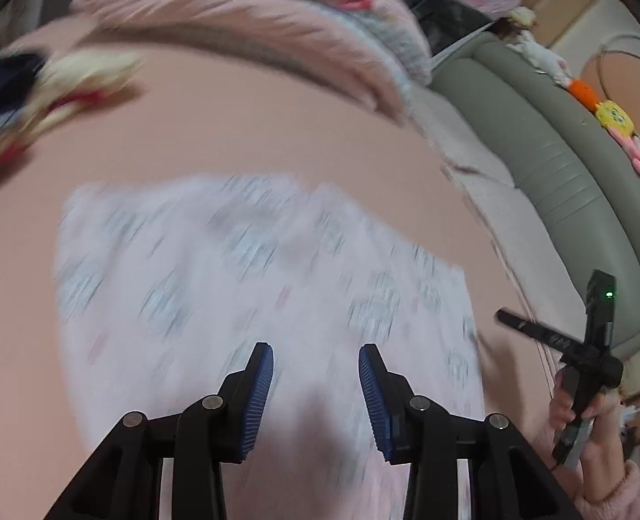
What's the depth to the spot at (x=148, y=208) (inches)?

Roughly 8.6 inches.

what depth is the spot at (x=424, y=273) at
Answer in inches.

14.1 inches or so.

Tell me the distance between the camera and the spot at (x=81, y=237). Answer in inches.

Estimated at 6.8 inches.

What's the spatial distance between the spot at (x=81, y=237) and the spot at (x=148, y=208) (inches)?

2.8 inches

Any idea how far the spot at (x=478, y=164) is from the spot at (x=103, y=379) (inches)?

39.2 inches

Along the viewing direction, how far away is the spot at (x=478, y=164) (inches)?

Around 30.0 inches.

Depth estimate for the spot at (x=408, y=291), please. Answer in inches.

Estimated at 12.7 inches.

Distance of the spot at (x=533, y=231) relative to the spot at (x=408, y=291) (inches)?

Somewhere around 27.2 inches.

